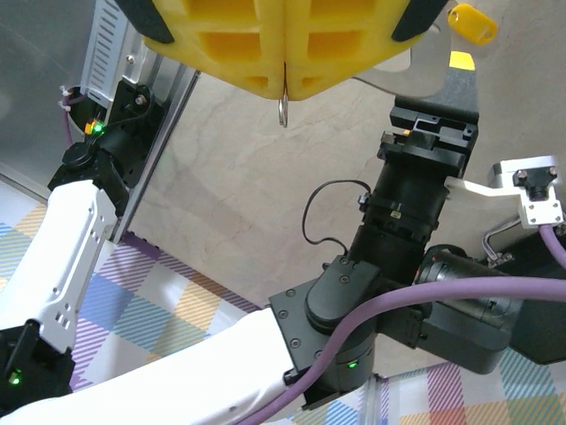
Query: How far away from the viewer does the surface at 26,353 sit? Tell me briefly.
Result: I'd say 26.2 cm.
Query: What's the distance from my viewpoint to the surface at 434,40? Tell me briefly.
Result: Approximately 23.9 cm.
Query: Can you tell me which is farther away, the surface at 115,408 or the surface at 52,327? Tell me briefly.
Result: the surface at 52,327
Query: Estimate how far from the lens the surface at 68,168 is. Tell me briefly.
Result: That's 41.6 cm.
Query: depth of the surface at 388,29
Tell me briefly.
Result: Somewhere near 6.1 cm.
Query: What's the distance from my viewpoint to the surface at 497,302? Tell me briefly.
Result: 21.2 cm, roughly.
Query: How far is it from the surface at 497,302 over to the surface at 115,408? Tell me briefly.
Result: Best guess: 23.9 cm.
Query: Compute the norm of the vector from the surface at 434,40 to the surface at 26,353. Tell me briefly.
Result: About 37.8 cm, straight-line.
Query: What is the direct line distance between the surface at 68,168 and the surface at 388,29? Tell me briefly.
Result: I get 45.6 cm.
